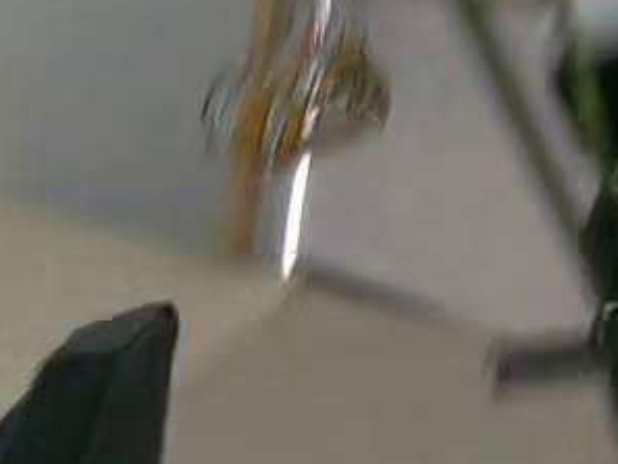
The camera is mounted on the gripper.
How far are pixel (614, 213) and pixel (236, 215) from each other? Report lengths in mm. ~594 millimeters
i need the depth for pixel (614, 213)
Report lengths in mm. Its depth is about 268 millimeters.
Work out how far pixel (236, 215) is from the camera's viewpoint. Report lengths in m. I'd estimate 0.84 meters.
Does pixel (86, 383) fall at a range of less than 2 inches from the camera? Nope
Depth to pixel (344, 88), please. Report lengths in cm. Estimated at 83 centimeters.
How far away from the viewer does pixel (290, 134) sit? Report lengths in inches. Close to 29 inches.
